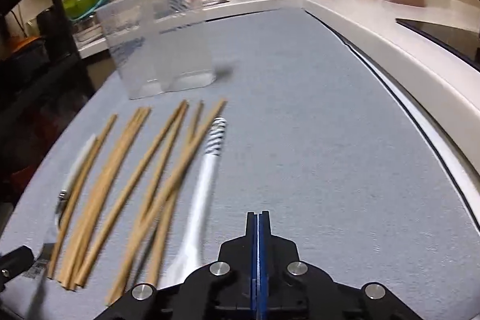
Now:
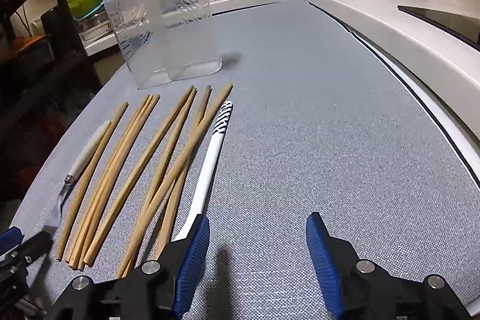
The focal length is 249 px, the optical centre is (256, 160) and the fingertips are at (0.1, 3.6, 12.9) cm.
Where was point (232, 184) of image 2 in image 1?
[224, 210]
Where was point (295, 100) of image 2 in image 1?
[290, 118]
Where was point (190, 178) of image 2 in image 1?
[182, 201]
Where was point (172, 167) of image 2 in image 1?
[163, 188]
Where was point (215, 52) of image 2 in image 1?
[208, 62]
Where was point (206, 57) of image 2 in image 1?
[199, 67]
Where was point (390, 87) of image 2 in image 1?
[385, 107]
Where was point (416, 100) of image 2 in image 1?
[411, 122]
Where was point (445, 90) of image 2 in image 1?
[442, 114]
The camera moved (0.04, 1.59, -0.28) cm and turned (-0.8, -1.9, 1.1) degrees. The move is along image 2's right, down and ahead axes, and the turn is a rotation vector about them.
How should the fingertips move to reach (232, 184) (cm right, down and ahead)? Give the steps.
Same point in image 1: (224, 210)
Lens distortion: small
Corrected for the turn = (224, 210) rotated by (0.8, 1.9, -1.1) degrees = (233, 207)
Shift in y = 207 − 184 = 23 px
Pixels from centre = 207 − 160 = 47 px
Depth = (focal length × move down − pixels from centre × move ahead) / shift = (249 × 1.59 − 47 × (-0.28)) / 23 = (395.91 − (-13.16)) / 23 = 409.07 / 23 = 17.8 cm
Right of the camera = (x − centre x) × depth / focal length = (232 − 256) × 17.8 / 249 = -1.7 cm
Down from the camera = (y − centre y) × depth / focal length = (184 − 160) × 17.8 / 249 = 1.7 cm
Offset = (right, down, depth) − fingertips = (-1.7, 1.7, 17.8) − (0.1, 3.6, 12.9) = (-1.8, -1.9, 4.9) cm
Is that point where the fingertips would close? no
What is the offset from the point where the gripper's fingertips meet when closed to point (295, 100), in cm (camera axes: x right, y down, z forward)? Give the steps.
Same point in image 1: (290, 118)
Lens distortion: too large to triangulate
Depth by eye ≈ 23.9 cm
Right of the camera ≈ 3.9 cm
Down from the camera ≈ -5.9 cm
Offset = (right, down, depth) − fingertips = (3.9, -5.9, 23.9) − (0.1, 3.6, 12.9) = (3.8, -9.5, 11.0) cm
Is that point where the fingertips would close? no
